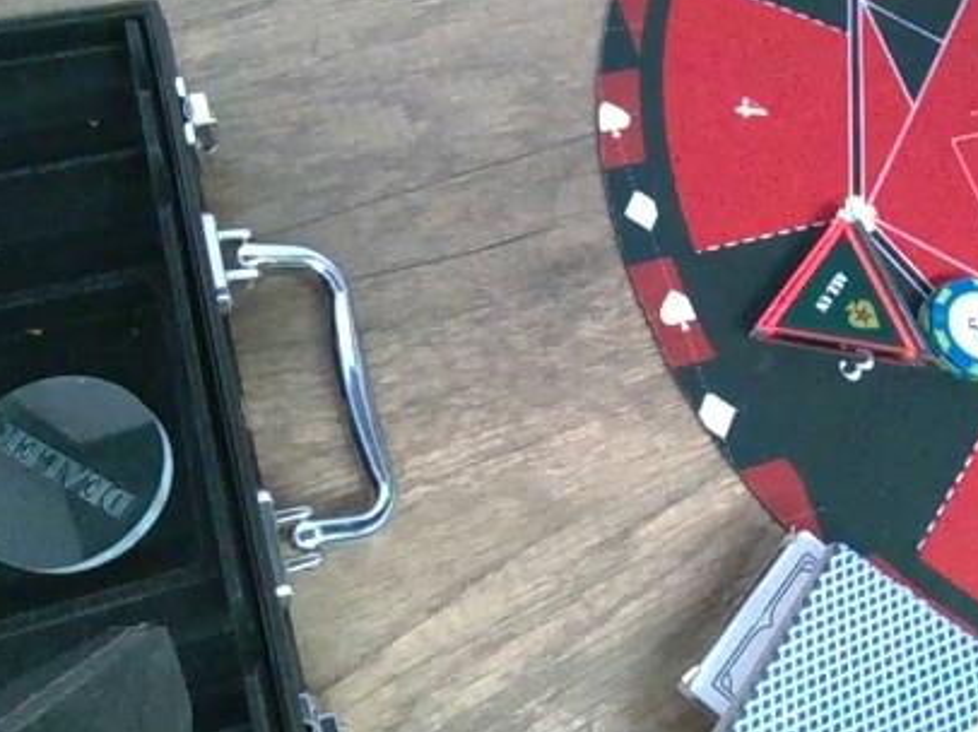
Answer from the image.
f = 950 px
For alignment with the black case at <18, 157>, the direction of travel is left.
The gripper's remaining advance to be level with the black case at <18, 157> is 248 mm.
